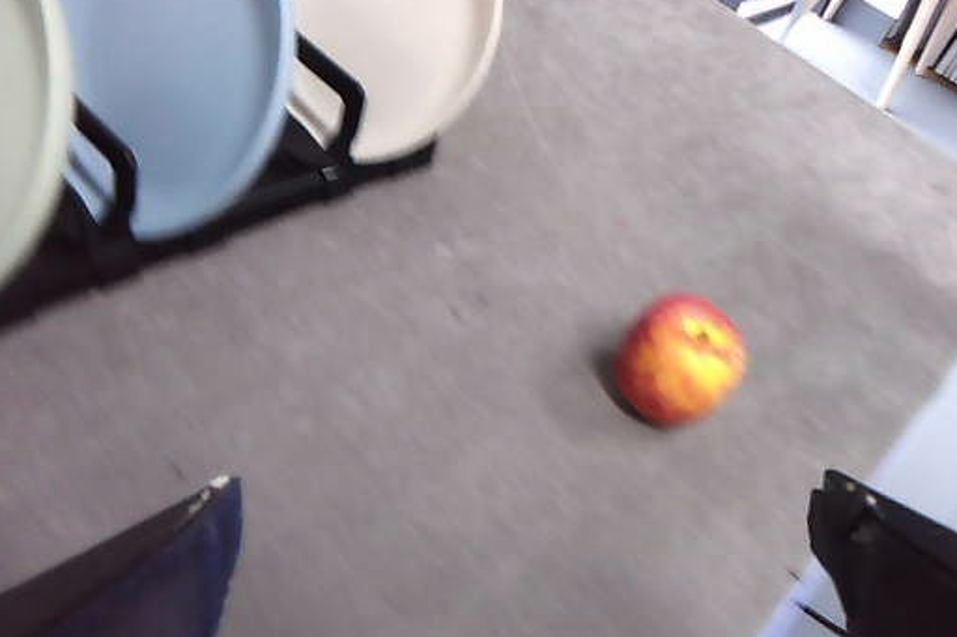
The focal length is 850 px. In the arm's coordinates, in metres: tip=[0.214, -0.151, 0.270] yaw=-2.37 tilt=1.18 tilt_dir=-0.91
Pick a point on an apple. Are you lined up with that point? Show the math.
Apple: at (681, 359)
Where the gripper would land if lowered straight down: below the picture
Gap right in the picture ≈ 0.143 m
Gap up in the picture ≈ 0.265 m
Picture right, in the arm's axes = (cos(yaw), sin(yaw)) = (cos(-2.37), sin(-2.37)) = (-0.717, -0.697)
Picture up, in the arm's axes = (-sin(yaw), cos(yaw)) = (0.697, -0.717)
Move = gap right × picture right + gap up × picture up = 0.143 × (-0.717, -0.697) + 0.265 × (0.697, -0.717) = (0.082, -0.290) m
Target = tip + move = (0.214, -0.151) + (0.082, -0.290) = (0.296, -0.441) m
Distance to move = √(0.082² + (-0.290)²) = 0.301 m
Lined up (within 0.02 m)? 0.301 ≥ 0.02, so no
